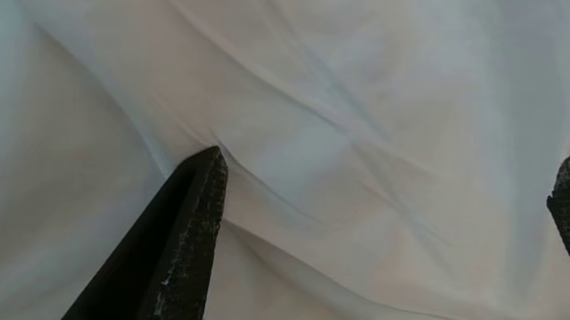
the surface at (337,96) camera range: 14.6 cm.
line length the surface at (505,148) to the surface at (327,15): 7.2 cm.
measured depth of the surface at (452,130): 15.7 cm.
camera range to the surface at (327,15): 14.2 cm.
viewer distance to the surface at (505,148): 16.1 cm.
